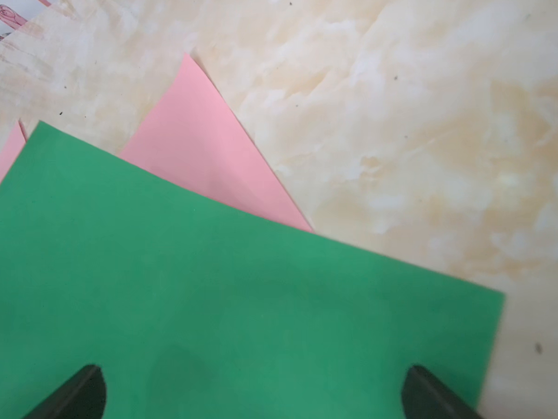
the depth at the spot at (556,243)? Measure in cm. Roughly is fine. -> 9
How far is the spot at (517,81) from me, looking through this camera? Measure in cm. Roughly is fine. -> 10
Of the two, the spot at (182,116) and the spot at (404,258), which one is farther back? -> spot at (182,116)
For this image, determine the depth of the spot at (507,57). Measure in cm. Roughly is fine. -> 11
